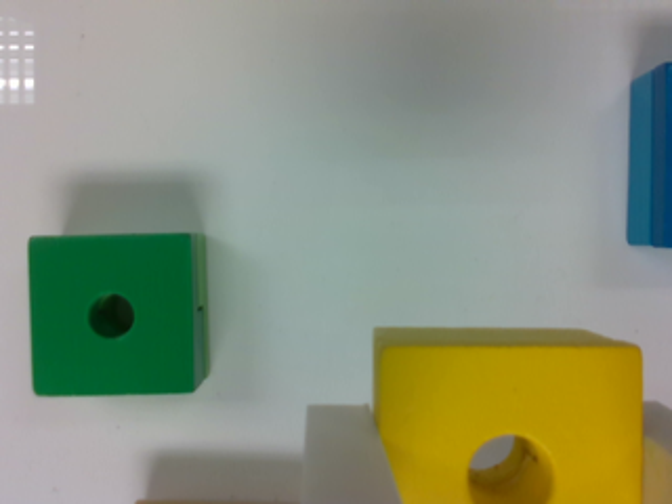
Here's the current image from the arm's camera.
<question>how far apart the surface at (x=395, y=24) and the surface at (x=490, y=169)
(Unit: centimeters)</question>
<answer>7.1cm</answer>
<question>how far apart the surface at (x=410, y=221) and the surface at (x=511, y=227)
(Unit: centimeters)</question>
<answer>4.2cm</answer>
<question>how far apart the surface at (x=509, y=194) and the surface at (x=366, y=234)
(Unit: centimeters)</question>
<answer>6.2cm</answer>
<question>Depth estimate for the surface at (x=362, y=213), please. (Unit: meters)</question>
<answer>0.270m</answer>
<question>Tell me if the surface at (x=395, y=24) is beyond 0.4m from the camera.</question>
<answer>no</answer>
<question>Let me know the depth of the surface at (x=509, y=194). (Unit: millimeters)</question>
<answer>270mm</answer>
